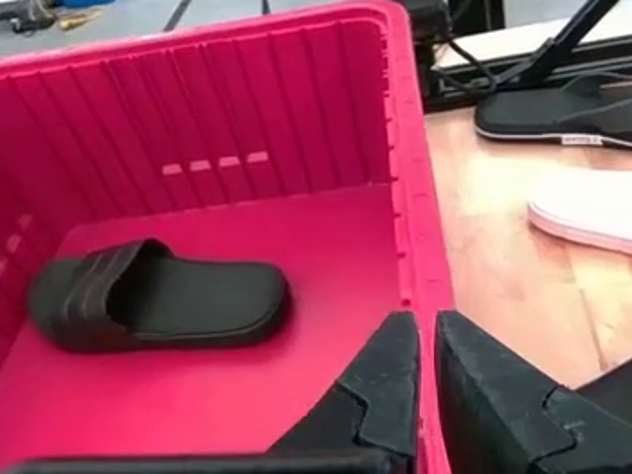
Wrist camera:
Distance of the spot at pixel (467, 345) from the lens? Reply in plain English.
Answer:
In camera coordinates, the spot at pixel (467, 345) has a depth of 3.4 inches.
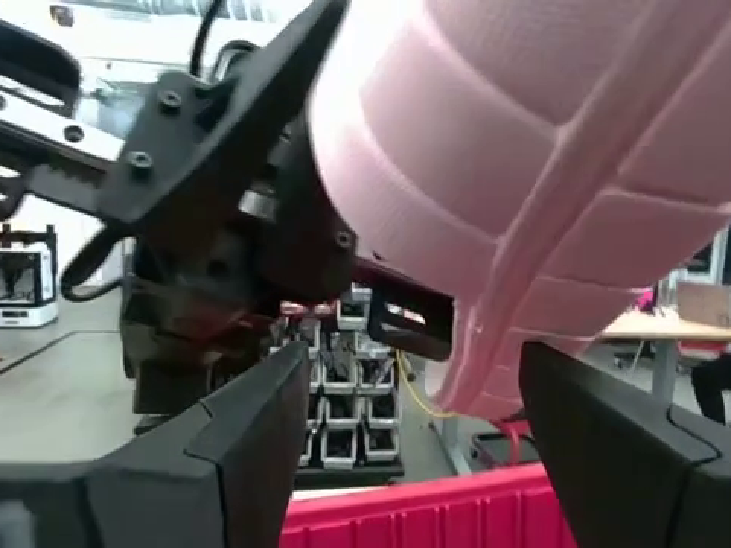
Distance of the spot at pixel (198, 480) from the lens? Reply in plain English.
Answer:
In camera coordinates, the spot at pixel (198, 480) has a depth of 2.1 inches.
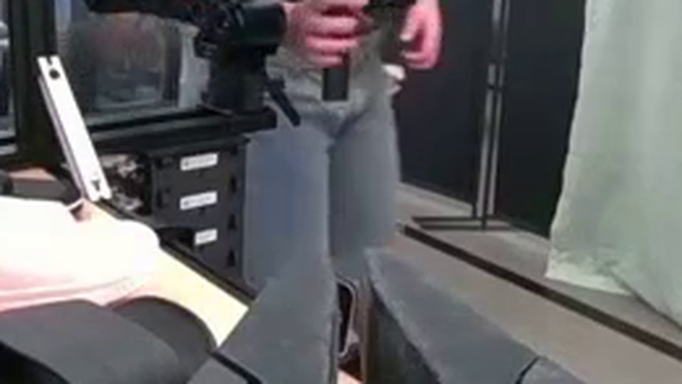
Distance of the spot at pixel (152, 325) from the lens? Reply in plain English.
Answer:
In camera coordinates, the spot at pixel (152, 325) has a depth of 17.5 inches.
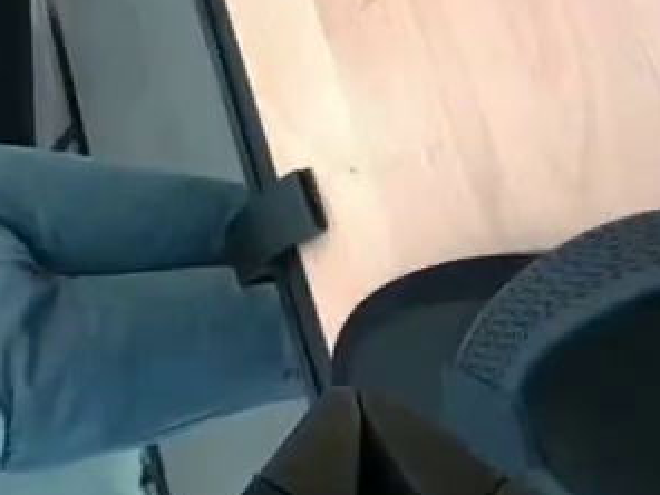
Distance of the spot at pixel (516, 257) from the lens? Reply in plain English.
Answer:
In camera coordinates, the spot at pixel (516, 257) has a depth of 7.7 inches.
